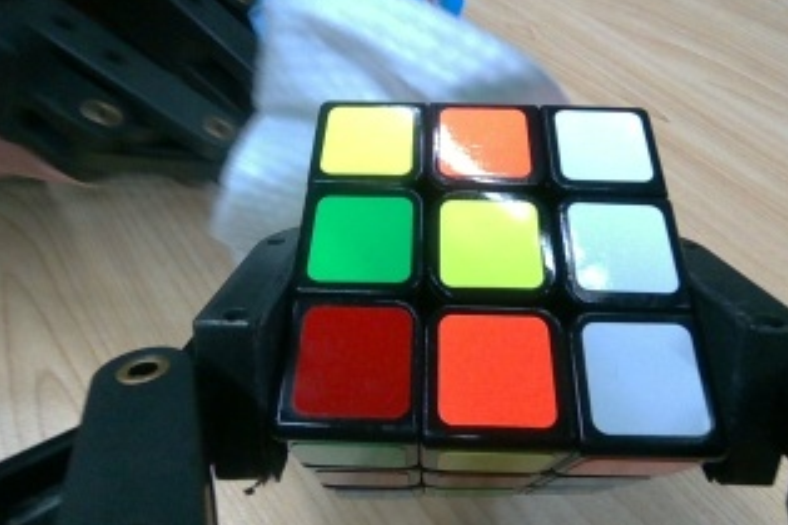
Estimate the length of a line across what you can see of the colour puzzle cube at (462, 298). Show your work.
True size ≈ 5.6 cm
Endpoints: (293, 298), (689, 298)
Size in pixels = 689 - 293 = 396 px
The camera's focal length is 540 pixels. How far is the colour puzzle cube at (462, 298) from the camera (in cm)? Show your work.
Depth = focal length * true size / size in pixels = 540 * 5.6 / 396 = 7.6 cm
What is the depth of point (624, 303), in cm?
7.6
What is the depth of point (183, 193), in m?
0.23
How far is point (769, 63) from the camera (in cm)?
30.6
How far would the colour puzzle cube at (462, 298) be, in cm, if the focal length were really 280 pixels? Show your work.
Depth = focal length * true size / size in pixels = 280 * 5.6 / 396 = 4.0 cm
